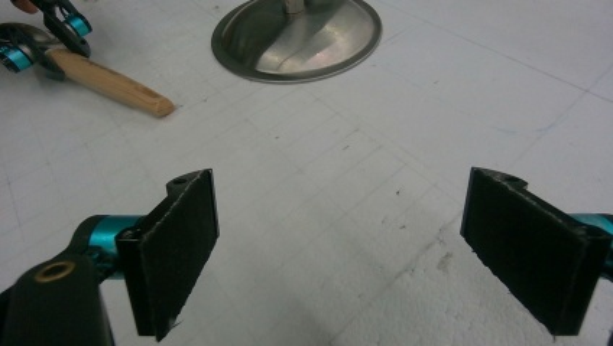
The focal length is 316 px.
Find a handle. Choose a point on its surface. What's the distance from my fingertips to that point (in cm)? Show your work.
Where the fingertips would meet: pixel (330, 191), depth ≈ 11.2 cm
Handle: pixel (117, 81), depth ≈ 22.7 cm
Ahead = object depth - fingertip depth = 22.7 - 11.2 = 11.5 cm
Right of the fingertips ≈ -14.7 cm
Down from the fingertips ≈ -7.3 cm
Straight-line distance = sqrt(ahead^2 + right^2 + down^2) = sqrt(11.5^2 + (-14.7)^2 + (-7.3)^2) = 20.0 cm
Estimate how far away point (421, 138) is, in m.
0.190
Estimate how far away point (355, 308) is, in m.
0.136
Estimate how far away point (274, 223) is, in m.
0.164
